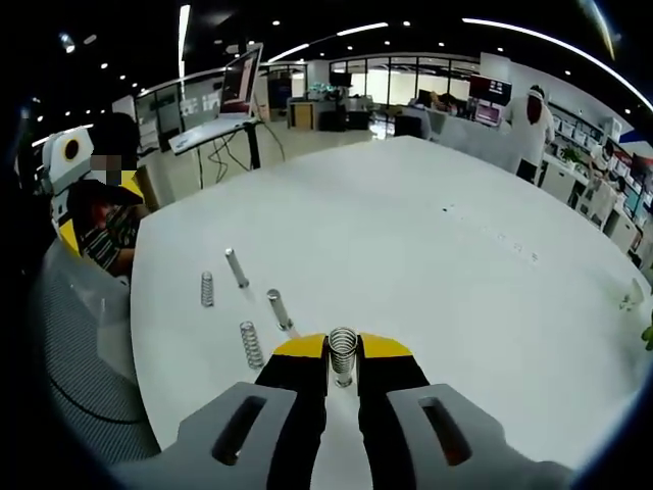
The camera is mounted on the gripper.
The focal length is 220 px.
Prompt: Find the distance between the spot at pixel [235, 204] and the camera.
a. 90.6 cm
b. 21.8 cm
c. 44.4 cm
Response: c.

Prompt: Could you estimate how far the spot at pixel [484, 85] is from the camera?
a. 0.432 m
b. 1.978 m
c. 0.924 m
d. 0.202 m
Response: b.

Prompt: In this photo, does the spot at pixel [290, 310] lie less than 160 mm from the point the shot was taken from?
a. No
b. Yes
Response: a.

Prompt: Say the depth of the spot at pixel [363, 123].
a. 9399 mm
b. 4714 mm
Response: b.

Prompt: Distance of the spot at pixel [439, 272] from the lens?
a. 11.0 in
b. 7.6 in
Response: a.

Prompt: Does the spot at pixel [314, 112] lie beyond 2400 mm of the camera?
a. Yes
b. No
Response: a.

